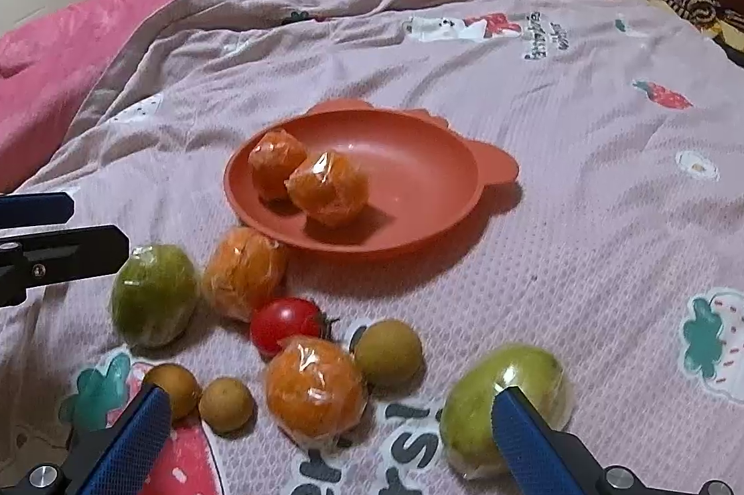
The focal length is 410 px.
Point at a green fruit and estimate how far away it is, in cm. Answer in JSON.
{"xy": [155, 291], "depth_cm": 17.6}
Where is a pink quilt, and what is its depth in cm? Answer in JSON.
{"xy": [2, 107], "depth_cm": 34.3}
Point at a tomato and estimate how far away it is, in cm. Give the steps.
Position in the image: (288, 316)
Endpoints: (250, 337), (321, 311)
Size in pixels = sqrt((321 - 250)^2 + (337 - 311)^2) = 76 px
Actual size: about 3.3 cm
Distance = focal length * actual size / size in pixels = 410 * 3.3 / 76 = 17.8 cm
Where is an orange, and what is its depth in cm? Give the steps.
Position in the image: (315, 388)
Endpoints: (316, 338), (316, 439)
Size in pixels = 439 - 338 = 101 px
Actual size: about 3.7 cm
Distance = focal length * actual size / size in pixels = 410 * 3.7 / 101 = 15.0 cm
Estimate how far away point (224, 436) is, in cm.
15.6
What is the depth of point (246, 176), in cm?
24.8
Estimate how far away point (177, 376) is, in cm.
16.2
